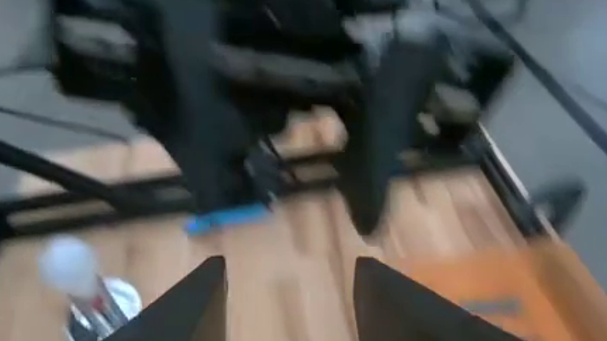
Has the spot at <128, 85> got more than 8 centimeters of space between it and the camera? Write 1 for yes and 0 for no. 1
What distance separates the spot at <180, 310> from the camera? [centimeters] It's 7.2 centimeters away.
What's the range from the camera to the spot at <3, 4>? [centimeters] It's about 311.6 centimeters away.
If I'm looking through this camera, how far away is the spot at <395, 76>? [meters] The depth is 0.169 meters.
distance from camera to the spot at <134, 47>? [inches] 6.5 inches from the camera.
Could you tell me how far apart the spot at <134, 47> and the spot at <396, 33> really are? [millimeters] Best guess: 96 millimeters.
